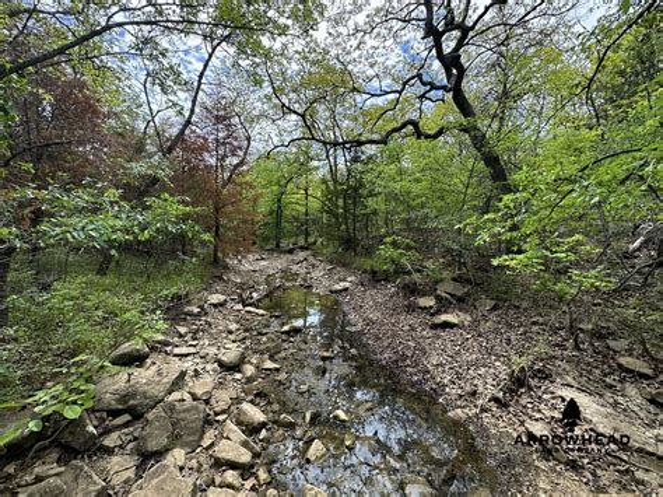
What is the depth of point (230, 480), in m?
2.49
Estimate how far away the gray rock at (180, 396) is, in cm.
338.7
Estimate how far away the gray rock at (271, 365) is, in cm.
448.0
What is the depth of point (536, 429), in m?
2.94
